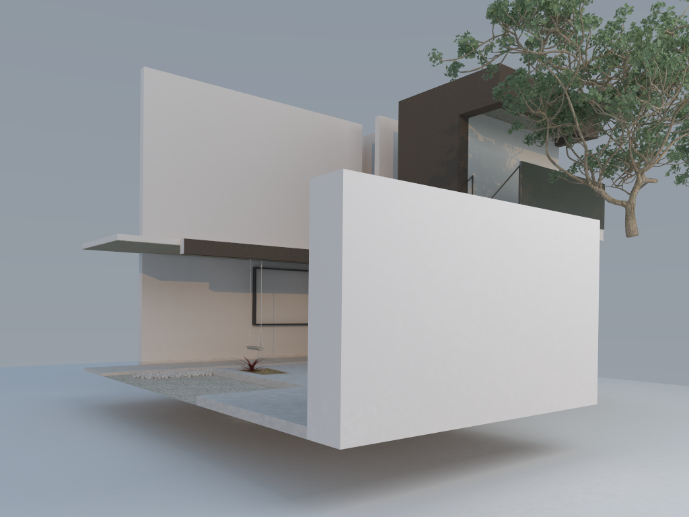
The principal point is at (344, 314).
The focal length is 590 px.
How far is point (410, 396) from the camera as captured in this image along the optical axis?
18.1 feet

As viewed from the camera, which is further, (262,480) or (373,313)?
(262,480)

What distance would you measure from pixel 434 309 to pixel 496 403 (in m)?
1.39

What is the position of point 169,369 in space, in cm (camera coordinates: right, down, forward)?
(-319, 99, 1082)

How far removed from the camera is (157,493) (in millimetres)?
5806

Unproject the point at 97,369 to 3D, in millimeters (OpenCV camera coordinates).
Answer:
(-4432, 980, 10677)

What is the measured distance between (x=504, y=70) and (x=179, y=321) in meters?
8.03

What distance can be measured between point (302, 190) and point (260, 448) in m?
7.74

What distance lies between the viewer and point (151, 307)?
11.7 meters

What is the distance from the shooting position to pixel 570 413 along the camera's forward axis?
34.9ft

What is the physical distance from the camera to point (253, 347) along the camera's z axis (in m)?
11.4

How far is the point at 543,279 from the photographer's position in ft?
22.4

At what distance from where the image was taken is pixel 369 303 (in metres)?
5.19

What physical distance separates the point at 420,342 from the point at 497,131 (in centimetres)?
871

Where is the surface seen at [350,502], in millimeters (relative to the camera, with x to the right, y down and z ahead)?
(54, 1772, 5605)

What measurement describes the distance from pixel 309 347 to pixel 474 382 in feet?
6.09

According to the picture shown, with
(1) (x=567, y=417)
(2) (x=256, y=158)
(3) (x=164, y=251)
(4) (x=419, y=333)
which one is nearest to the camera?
(4) (x=419, y=333)

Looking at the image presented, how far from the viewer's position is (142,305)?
11.6m

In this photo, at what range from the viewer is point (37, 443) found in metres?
7.84

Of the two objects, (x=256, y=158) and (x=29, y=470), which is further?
(x=256, y=158)

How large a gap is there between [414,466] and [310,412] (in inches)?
84.5

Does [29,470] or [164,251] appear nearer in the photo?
[29,470]

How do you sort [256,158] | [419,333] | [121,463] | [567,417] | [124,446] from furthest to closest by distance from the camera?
[256,158] > [567,417] > [124,446] > [121,463] > [419,333]
